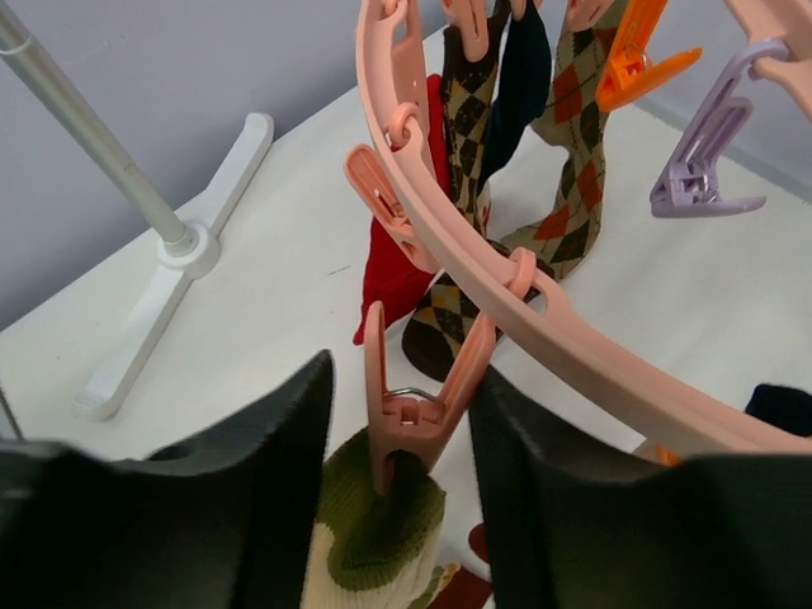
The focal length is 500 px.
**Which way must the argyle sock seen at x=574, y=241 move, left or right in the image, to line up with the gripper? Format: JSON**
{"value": "left"}

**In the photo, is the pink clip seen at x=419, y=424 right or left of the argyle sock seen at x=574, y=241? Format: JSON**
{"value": "left"}

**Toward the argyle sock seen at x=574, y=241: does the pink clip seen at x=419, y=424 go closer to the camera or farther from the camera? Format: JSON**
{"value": "farther"}

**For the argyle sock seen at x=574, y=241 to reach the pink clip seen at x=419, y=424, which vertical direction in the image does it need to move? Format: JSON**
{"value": "down"}

